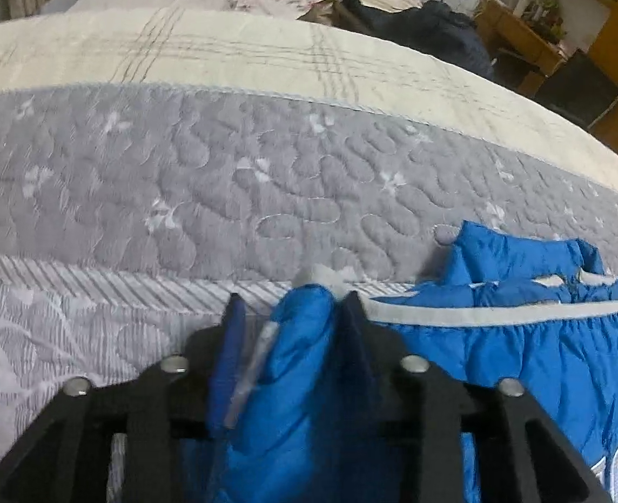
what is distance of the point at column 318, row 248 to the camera 17.4 centimetres
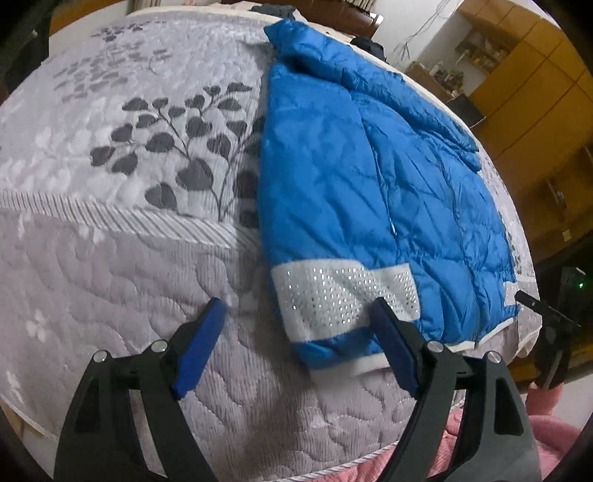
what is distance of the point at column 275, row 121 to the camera 16.4 centimetres
